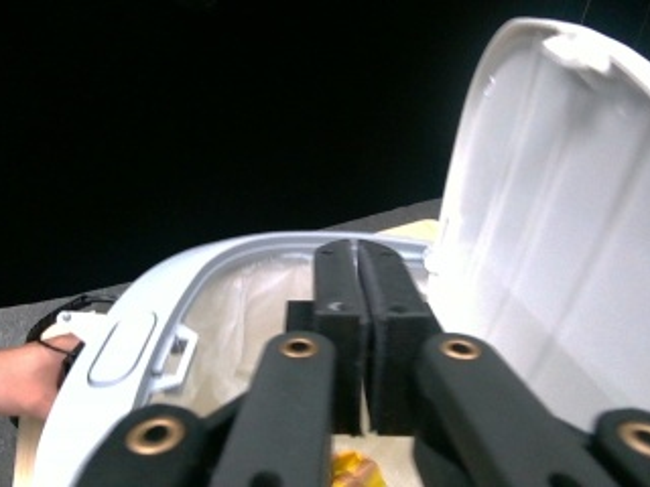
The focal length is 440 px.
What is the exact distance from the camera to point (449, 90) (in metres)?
1.354

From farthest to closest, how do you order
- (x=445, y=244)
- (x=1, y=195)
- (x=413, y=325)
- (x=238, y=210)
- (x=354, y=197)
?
(x=354, y=197) → (x=238, y=210) → (x=1, y=195) → (x=445, y=244) → (x=413, y=325)

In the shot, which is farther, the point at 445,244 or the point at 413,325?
the point at 445,244

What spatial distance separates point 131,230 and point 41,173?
271 millimetres

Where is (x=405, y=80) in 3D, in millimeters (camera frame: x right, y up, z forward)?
(229, 470, 1274)

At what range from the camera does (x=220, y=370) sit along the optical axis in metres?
0.276

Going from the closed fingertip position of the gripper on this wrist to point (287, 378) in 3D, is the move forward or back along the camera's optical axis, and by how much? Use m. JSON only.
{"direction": "back", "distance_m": 0.050}

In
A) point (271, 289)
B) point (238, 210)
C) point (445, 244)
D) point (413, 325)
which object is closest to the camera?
point (413, 325)

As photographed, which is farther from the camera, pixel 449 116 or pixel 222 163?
pixel 449 116

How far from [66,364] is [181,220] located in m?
0.939

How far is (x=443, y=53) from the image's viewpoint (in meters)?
1.266

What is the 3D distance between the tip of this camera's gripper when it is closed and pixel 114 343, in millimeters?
129

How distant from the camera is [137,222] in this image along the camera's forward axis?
4.026 ft

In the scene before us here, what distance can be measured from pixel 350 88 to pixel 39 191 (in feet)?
2.794

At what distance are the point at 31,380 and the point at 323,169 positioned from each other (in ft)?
3.548

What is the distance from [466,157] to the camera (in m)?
0.221

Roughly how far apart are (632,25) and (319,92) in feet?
2.734

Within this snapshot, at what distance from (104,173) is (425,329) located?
3.913 feet

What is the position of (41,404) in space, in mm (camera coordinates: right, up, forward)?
(-241, -138, 365)

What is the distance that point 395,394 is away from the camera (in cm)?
8.0

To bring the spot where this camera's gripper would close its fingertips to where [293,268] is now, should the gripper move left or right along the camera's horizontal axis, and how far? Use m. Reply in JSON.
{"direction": "left", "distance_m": 0.024}

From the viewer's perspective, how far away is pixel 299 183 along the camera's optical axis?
135.3 cm

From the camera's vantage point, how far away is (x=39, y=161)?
102.6 cm

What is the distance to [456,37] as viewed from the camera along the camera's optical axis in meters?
1.250

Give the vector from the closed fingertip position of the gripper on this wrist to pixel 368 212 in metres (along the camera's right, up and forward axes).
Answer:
(0.147, 0.117, 1.443)

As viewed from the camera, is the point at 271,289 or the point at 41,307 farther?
the point at 41,307

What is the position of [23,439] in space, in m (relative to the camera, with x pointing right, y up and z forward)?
(-0.286, -0.186, 0.405)
